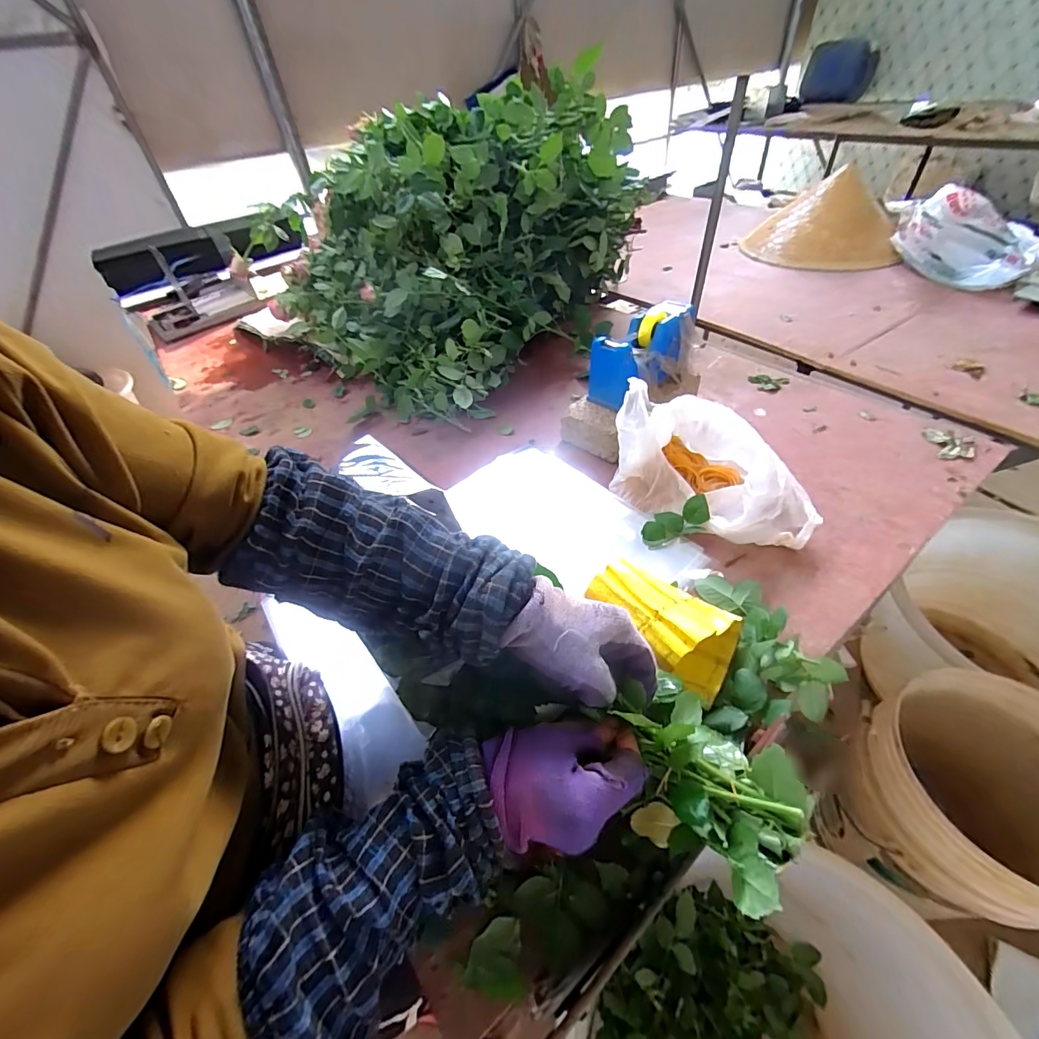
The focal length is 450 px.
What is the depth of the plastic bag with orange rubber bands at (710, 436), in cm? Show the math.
Edge pixels: (618, 450), (822, 517)
True size ≈ 27.2 cm
Size in pixels = √((822 − 618)² + (517 − 450)²) = 215 px
Depth = focal length × true size ÷ size in pixels = 450 × 27.2 ÷ 215 = 56.9 cm
